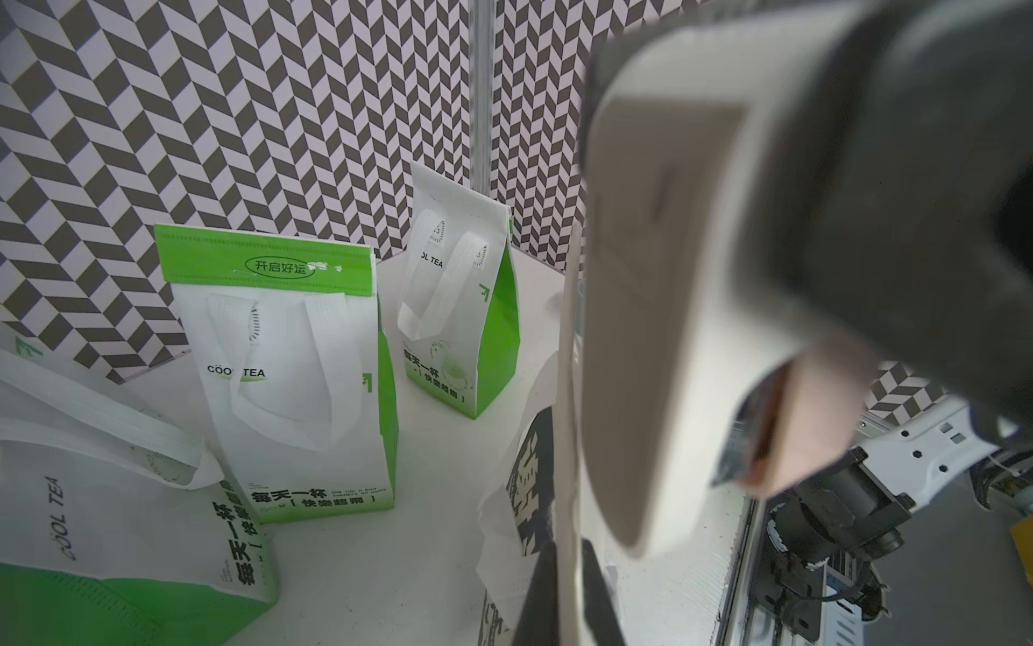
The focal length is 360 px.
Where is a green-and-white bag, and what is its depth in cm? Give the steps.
Pixel: (457, 308)
Opposite edges: (451, 405), (471, 190)
Size in the image = sqrt((471 - 451)^2 + (405 - 190)^2) = 216 px
Physical size: about 24.9 cm
Distance = focal length * physical size / size in the image = 360 * 24.9 / 216 = 41.5 cm
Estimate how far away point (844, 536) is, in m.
0.347
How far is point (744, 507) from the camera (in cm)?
46.1
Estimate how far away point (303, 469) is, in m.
0.318
